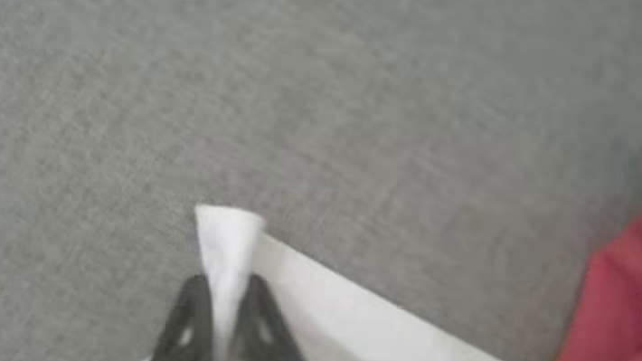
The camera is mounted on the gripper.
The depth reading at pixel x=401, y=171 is 12.6 centimetres.
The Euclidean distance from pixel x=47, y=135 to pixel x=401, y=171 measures 9.2 centimetres.
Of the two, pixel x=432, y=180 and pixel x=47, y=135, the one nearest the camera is pixel x=47, y=135.
